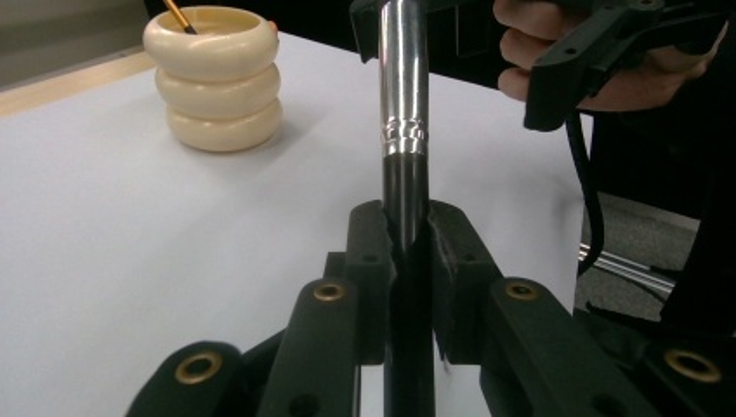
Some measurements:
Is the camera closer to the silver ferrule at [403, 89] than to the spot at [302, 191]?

yes

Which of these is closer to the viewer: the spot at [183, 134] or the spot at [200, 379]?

the spot at [200, 379]

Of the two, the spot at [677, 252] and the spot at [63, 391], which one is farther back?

the spot at [677, 252]

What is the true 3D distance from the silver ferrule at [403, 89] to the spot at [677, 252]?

1562mm

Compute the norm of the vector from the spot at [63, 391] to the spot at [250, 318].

90mm

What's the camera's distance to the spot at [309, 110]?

411mm

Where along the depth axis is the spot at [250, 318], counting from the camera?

216mm

